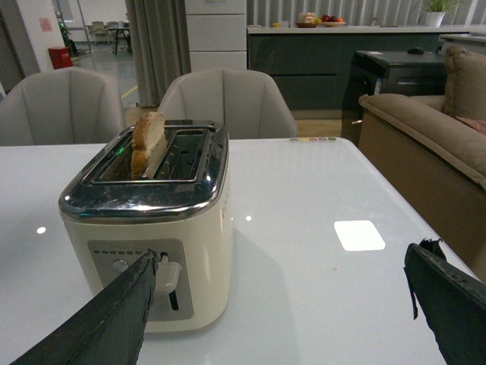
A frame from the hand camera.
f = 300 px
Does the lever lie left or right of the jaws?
Left, judging by the image.
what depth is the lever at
Approximately 25.2 centimetres.
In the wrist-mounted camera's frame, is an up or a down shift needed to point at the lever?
I'd say down.
